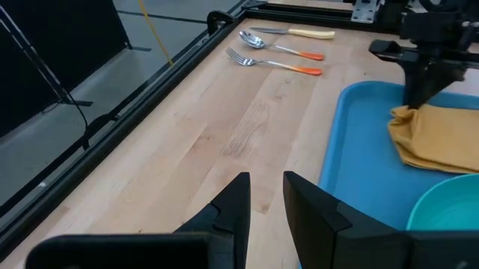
Q1. How far forward of the tool tip is the fork, along the tool axis in centimetres? No need to be exact.
A1. 45cm

Q2. For alignment with the tray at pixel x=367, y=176, is a rightward move of the end effector required? Answer yes or no.
A2. yes

Q3. Forward distance along the approach axis, fingertips to the tray in centimetres? No need to be exact.
A3. 18cm

Q4. In the wrist cam view, is the fork up or down from where the gripper points, and by how much in centimetres? No need to be exact.
A4. 3cm up

